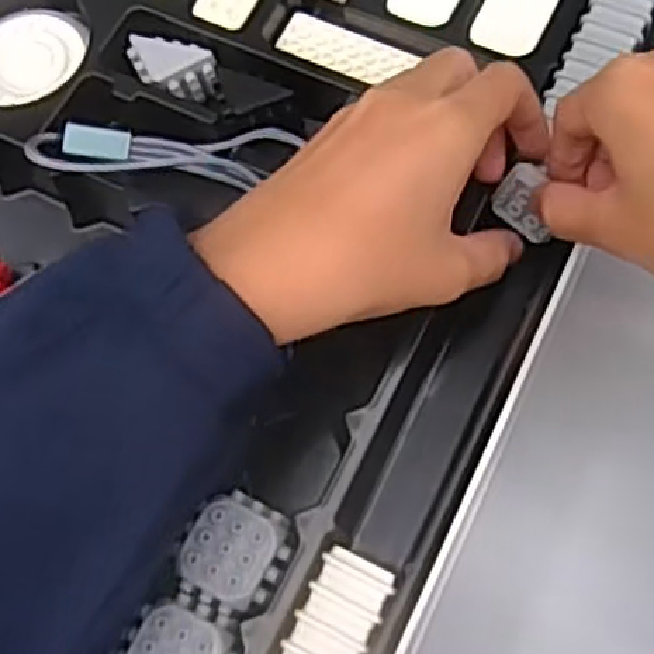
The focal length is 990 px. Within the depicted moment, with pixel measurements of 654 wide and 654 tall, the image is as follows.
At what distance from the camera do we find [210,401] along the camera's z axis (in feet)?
0.912

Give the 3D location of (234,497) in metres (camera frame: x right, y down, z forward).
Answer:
(-0.032, 0.059, 0.360)

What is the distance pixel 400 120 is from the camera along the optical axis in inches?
12.09

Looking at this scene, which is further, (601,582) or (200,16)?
(200,16)

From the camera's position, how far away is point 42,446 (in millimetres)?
269

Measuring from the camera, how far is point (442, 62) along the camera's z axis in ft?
1.114

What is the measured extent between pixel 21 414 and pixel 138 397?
0.097 feet

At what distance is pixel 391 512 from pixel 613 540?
84mm

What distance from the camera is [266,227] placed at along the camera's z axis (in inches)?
11.46

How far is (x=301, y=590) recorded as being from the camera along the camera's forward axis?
1.113 feet

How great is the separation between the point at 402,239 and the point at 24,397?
0.379ft

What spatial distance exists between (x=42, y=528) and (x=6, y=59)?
0.797 feet

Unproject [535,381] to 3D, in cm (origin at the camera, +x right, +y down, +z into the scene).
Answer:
(8.1, 2.1, 38.4)

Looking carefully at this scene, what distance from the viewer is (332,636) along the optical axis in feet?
1.102

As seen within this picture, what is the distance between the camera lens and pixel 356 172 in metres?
0.299

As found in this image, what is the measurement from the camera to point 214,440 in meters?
0.284

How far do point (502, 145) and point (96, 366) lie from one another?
6.94 inches

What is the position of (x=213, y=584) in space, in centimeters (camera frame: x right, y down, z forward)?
(-3.8, 8.6, 35.1)

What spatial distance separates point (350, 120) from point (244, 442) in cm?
13.9

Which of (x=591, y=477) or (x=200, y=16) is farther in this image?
(x=200, y=16)
